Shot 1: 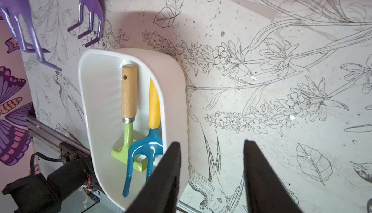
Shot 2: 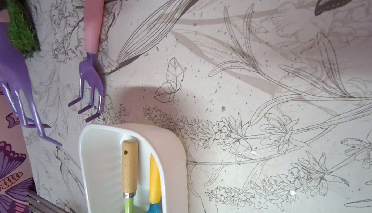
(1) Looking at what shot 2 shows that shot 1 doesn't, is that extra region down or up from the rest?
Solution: Up
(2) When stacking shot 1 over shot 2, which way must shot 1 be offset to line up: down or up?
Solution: Down
